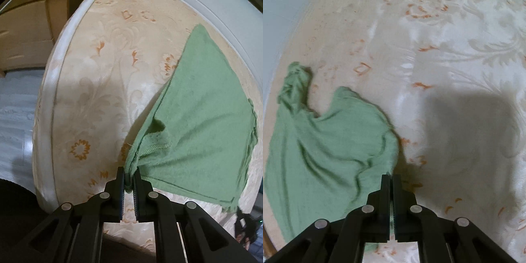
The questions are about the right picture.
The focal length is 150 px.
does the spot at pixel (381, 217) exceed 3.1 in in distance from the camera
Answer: No.
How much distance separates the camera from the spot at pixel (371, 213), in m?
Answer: 0.059
